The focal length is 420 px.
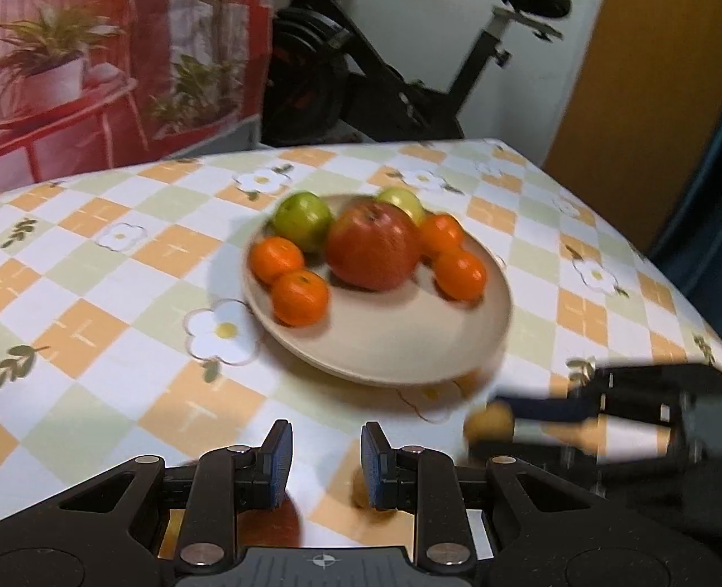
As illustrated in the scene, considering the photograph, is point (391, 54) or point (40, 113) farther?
point (391, 54)

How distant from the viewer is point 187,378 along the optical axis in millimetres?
231

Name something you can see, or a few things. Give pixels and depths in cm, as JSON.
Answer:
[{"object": "small brown fruit", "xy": [490, 424], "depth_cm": 18.8}, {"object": "pink backdrop", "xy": [55, 67], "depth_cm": 54.8}, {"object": "red apple", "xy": [373, 247], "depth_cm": 27.4}, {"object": "exercise bike", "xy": [390, 84], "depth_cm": 105.7}, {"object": "cream plate", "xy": [390, 340], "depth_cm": 27.6}]

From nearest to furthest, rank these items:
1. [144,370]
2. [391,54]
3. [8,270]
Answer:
1. [144,370]
2. [8,270]
3. [391,54]

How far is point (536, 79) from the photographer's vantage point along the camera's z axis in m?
1.187

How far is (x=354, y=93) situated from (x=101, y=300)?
3.894ft

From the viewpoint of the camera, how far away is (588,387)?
0.193 metres

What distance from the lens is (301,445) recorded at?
215mm

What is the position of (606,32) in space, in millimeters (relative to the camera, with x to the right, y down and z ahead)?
(495, -525, 599)

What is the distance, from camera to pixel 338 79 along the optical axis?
3.928ft

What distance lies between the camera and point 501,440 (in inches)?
6.98

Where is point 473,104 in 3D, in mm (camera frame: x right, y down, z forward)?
(406, -675, 1343)

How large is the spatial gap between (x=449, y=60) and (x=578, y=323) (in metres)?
1.254

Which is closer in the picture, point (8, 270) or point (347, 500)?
point (347, 500)

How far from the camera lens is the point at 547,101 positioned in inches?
47.92

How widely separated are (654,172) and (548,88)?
646mm

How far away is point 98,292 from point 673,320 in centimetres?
55.0

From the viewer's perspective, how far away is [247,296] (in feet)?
0.822
